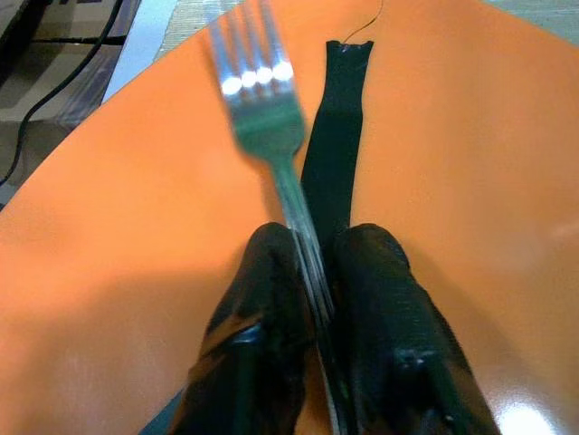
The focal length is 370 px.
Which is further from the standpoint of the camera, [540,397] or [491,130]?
[491,130]

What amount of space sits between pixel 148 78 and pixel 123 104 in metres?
0.013

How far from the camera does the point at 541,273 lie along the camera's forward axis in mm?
93

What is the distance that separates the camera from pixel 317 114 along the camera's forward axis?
11.9 cm

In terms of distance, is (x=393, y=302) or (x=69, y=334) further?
(x=69, y=334)

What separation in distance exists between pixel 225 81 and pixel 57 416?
10.8 cm

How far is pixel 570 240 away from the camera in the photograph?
0.308ft

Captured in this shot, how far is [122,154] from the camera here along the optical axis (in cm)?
12.1

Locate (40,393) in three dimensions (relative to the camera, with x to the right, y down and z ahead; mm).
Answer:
(-65, 47, 95)

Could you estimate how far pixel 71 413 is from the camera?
0.305 feet

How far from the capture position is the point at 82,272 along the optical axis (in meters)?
0.108

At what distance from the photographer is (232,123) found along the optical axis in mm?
121

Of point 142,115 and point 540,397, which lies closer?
point 540,397

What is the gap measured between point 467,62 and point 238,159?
0.078 meters

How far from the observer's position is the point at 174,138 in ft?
0.397

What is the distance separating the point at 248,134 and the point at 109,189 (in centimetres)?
4.9

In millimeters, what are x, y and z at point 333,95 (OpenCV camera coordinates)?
(14, -39, 120)

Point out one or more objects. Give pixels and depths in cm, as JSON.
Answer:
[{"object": "fork", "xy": [271, 136], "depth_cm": 11.9}]
